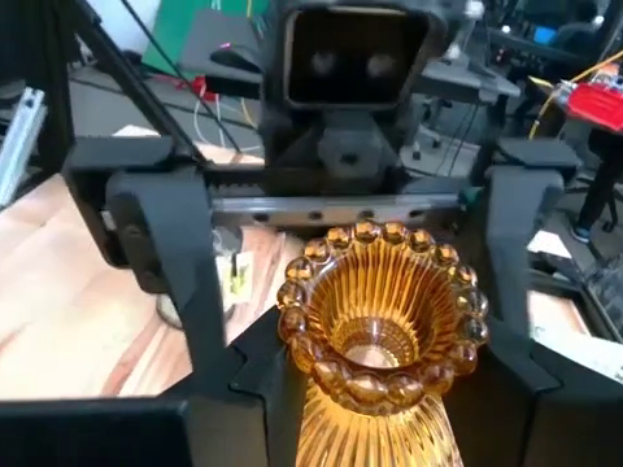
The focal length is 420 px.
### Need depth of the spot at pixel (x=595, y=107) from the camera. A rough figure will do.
Approx. 192 centimetres.

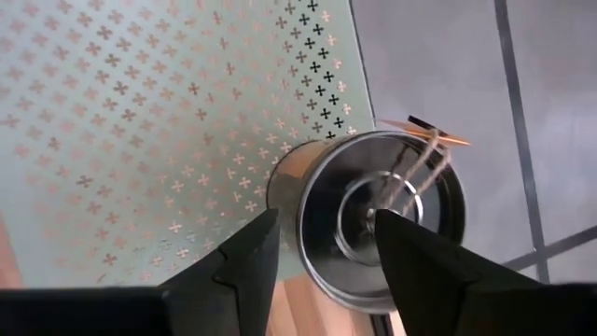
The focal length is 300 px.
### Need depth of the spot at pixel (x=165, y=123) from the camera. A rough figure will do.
Approx. 18 centimetres.

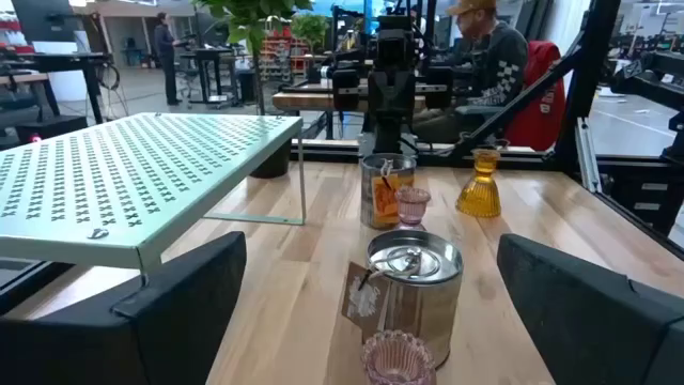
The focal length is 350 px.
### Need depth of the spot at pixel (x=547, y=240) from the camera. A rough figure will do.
Approx. 46 centimetres.

